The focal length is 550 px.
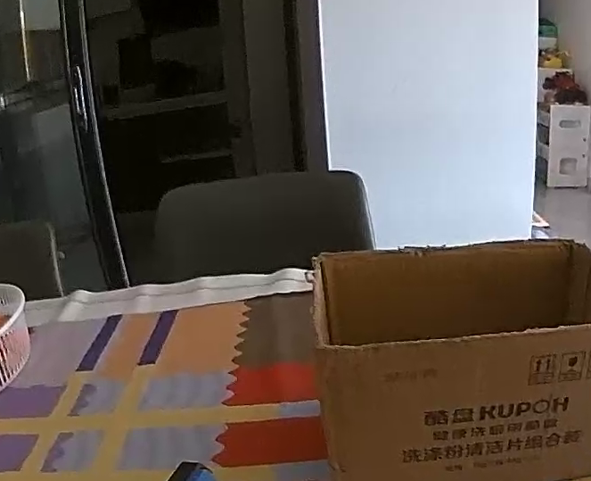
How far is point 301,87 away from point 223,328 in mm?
943

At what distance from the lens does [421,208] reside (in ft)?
5.106

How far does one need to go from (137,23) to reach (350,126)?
6.227ft

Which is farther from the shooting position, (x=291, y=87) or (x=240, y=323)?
(x=291, y=87)

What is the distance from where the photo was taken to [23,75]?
1614 mm

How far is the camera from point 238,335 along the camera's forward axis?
0.658 meters

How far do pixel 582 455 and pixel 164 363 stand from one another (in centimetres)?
46.0

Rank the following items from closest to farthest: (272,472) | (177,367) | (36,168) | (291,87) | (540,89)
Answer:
(272,472)
(177,367)
(291,87)
(36,168)
(540,89)

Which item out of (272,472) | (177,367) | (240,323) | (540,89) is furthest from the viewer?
(540,89)

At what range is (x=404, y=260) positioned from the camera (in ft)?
1.477

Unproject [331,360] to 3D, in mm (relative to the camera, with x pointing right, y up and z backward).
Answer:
(21, -72, -325)

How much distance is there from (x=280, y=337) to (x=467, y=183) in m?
1.055

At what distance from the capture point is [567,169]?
134.76 inches

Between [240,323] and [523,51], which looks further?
[523,51]

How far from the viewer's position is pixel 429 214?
155.8 centimetres

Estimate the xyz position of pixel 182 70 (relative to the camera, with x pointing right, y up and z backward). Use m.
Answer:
(-0.648, 0.935, -2.897)

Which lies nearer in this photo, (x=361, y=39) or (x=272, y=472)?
(x=272, y=472)

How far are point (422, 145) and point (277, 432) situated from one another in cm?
116.4

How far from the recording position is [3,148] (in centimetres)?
171.0

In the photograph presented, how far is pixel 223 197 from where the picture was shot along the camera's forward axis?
0.936 meters

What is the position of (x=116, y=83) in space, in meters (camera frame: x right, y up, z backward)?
(-1.045, 0.904, -2.942)

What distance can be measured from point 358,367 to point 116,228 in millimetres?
1592

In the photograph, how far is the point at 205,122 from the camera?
3011 millimetres
